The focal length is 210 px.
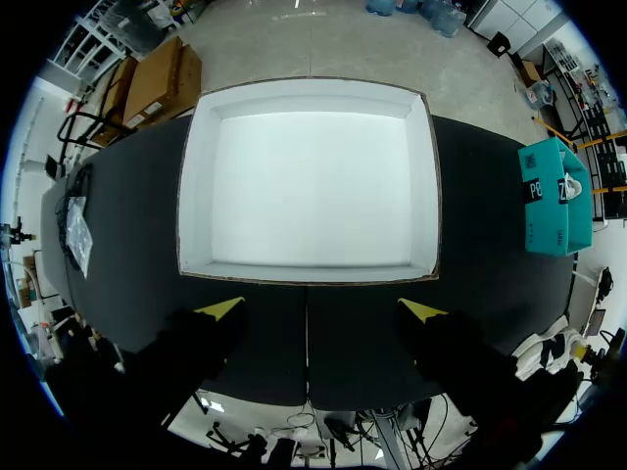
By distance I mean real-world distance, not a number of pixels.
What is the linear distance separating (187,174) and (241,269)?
173mm

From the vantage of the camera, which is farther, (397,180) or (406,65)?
(406,65)

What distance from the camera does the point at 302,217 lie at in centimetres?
35.2

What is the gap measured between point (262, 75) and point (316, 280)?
1.447m

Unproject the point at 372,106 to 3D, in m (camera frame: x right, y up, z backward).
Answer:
(0.099, 0.225, -0.317)

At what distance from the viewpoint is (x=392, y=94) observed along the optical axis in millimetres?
267

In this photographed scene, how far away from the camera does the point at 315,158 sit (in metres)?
0.349

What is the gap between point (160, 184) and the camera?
35.5cm

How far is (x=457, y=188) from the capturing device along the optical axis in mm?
350

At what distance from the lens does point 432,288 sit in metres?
0.354

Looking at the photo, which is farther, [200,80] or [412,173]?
[200,80]

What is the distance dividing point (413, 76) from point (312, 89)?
139.2 centimetres

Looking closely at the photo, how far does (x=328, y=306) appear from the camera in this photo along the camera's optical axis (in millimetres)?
357

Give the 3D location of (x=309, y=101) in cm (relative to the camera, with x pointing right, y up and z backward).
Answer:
(-1.6, 22.7, -31.3)

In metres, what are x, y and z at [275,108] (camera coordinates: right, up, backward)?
(-0.079, 0.228, -0.332)

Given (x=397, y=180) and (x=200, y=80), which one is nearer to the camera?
(x=397, y=180)

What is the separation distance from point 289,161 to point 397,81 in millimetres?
1307

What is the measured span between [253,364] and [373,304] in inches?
11.29

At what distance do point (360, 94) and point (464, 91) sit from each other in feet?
5.402

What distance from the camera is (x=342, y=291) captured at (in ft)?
1.167

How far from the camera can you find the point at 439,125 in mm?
347
